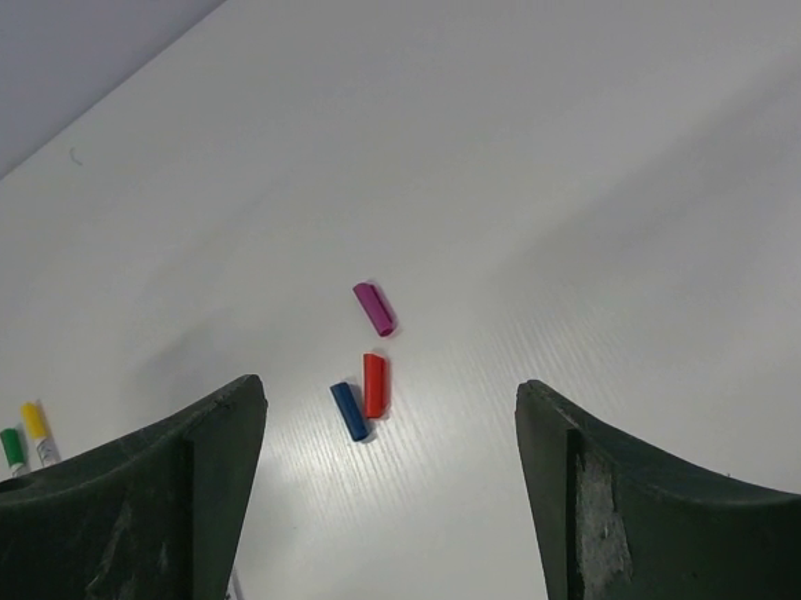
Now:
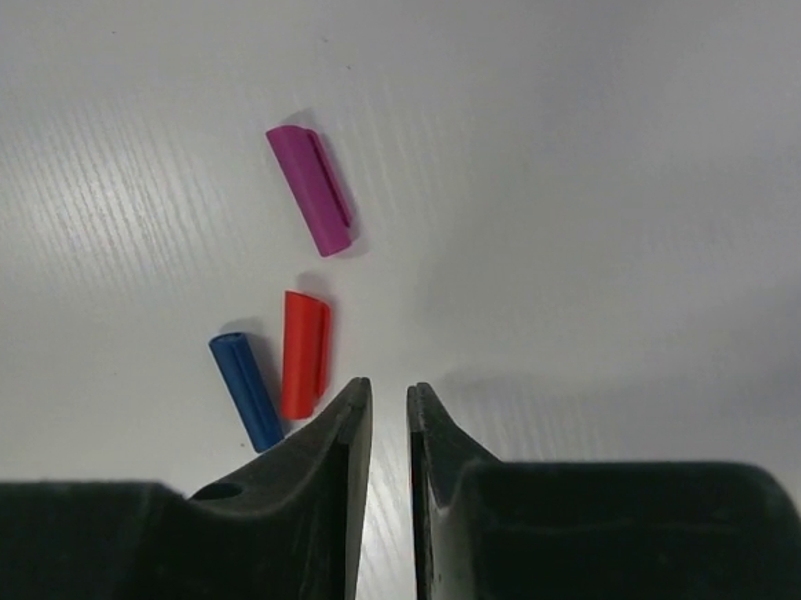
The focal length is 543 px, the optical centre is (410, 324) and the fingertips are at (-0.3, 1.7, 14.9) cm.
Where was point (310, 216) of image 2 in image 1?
[373, 319]
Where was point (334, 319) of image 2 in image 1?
[389, 366]
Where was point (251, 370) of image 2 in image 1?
[350, 398]
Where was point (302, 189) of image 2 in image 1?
[368, 308]
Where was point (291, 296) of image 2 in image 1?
[366, 356]
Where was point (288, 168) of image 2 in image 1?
[361, 301]
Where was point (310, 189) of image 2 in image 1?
[372, 307]
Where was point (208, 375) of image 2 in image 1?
[331, 409]
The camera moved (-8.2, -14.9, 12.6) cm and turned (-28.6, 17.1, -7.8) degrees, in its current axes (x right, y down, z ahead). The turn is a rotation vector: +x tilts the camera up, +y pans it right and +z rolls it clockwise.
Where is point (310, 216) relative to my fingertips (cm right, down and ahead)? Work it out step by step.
In image 1: (373, 319)
Lens distortion: small
Without the rotation = (373, 319) rotated by (28.6, -17.1, 7.8) degrees = (202, -12)
Shift in y = -12 − 216 = -228 px
Pixels from centre = -12 − 324 = -336 px
Depth = (focal length × move down − pixels from centre × move ahead) ÷ shift = (543 × (-14.9) − (-336) × 12.6) ÷ (-228) = (-8090.7 − (-4233.6)) ÷ (-228) = -3857.1 ÷ (-228) = 16.9 cm
Right of the camera = (x − centre x) × depth ÷ focal length = (310 − 410) × 16.9 ÷ 543 = -3.1 cm
Down from the camera = (y − centre y) × depth ÷ focal length = (216 − 324) × 16.9 ÷ 543 = -3.4 cm
Offset = (right, down, depth) − fingertips = (-3.1, -3.4, 16.9) − (-0.3, 1.7, 14.9) = (-2.8, -5.1, 2.0) cm
Would the fingertips close on that exact spot? no
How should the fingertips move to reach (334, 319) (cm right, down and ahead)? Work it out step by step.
In image 1: (389, 366)
Lens distortion: small
Without the rotation = (389, 366) rotated by (28.6, -17.1, 7.8) degrees = (220, 55)
Shift in y = 55 − 319 = -264 px
Pixels from centre = 55 − 324 = -269 px
Depth = (focal length × move down − pixels from centre × move ahead) ÷ shift = (543 × (-14.9) − (-269) × 12.6) ÷ (-264) = (-8090.7 − (-3389.4)) ÷ (-264) = -4701.3 ÷ (-264) = 17.8 cm
Right of the camera = (x − centre x) × depth ÷ focal length = (334 − 410) × 17.8 ÷ 543 = -2.5 cm
Down from the camera = (y − centre y) × depth ÷ focal length = (319 − 324) × 17.8 ÷ 543 = -0.2 cm
Offset = (right, down, depth) − fingertips = (-2.5, -0.2, 17.8) − (-0.3, 1.7, 14.9) = (-2.2, -1.9, 2.9) cm
Would the fingertips close on that exact spot? no
